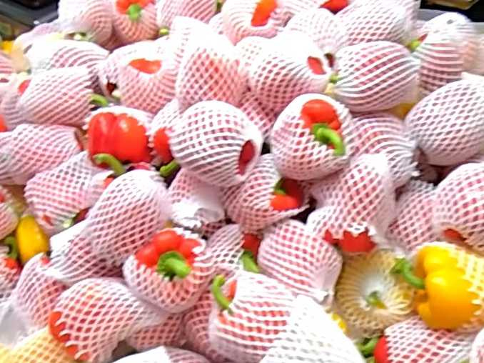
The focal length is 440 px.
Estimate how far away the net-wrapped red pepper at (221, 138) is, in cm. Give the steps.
Endpoints: (179, 117), (254, 166)
Physical span ≈ 11.1 cm
Span in the image = √((254 - 179)² + (166 - 117)²) = 90 px
Depth = focal length × physical span / span in the image = 440 × 11.1 / 90 = 54.3 cm
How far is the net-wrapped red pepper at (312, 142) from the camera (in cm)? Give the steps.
Endpoints: (312, 93), (312, 179)
Physical span ≈ 10.4 cm
Span in the image = 179 - 93 = 86 px
Depth = focal length × physical span / span in the image = 440 × 10.4 / 86 = 53.2 cm
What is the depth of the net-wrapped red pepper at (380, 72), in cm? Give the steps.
Endpoints: (333, 77), (419, 77)
Physical span ≈ 11.4 cm
Span in the image = 419 - 333 = 86 px
Depth = focal length × physical span / span in the image = 440 × 11.4 / 86 = 58.3 cm
